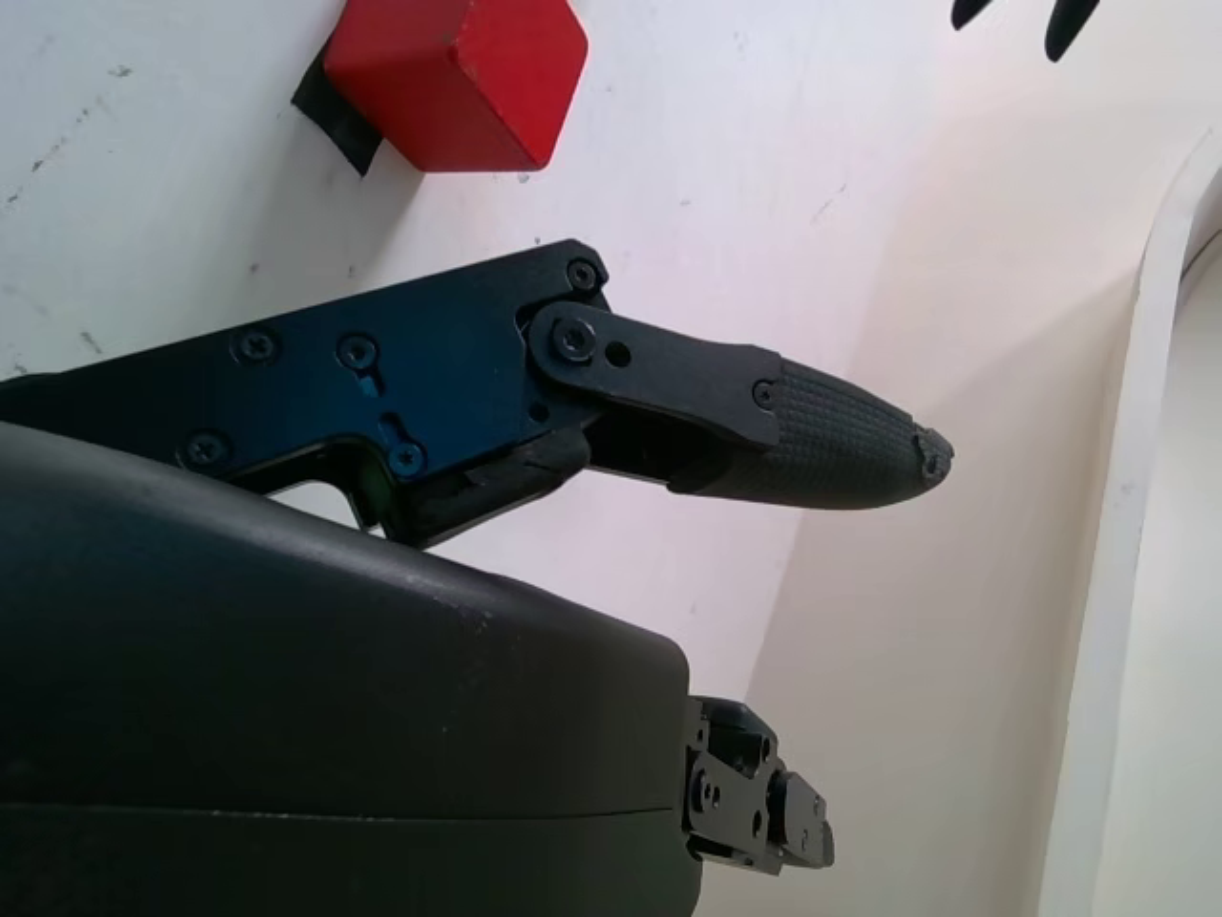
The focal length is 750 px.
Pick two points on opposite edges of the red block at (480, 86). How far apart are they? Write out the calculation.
Actual size ≈ 6.5 cm
Edge pixels: (333, 86), (575, 86)
Apparent size = 575 − 333 = 242 px
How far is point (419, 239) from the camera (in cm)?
23.7
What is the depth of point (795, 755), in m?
0.704
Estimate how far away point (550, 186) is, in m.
0.290
